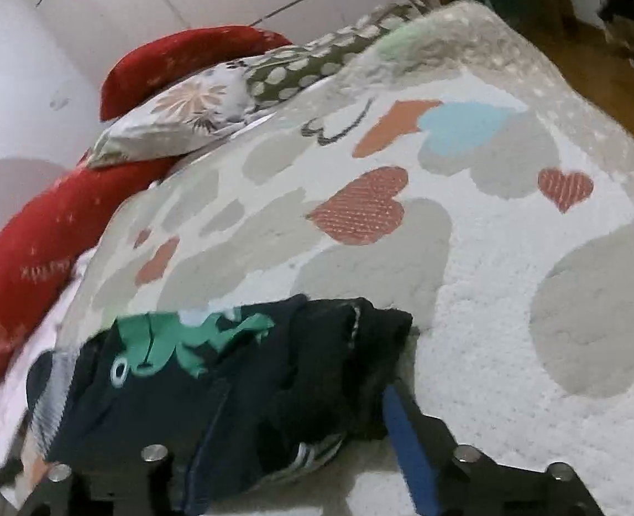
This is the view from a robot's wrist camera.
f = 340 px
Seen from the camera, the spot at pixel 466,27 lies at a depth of 13.2 inches.
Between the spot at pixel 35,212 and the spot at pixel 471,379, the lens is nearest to the spot at pixel 471,379.
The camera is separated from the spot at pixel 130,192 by 28.6 inches.
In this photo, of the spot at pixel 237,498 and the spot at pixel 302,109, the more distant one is the spot at pixel 302,109.
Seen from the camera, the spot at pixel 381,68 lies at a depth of 17.5 inches.
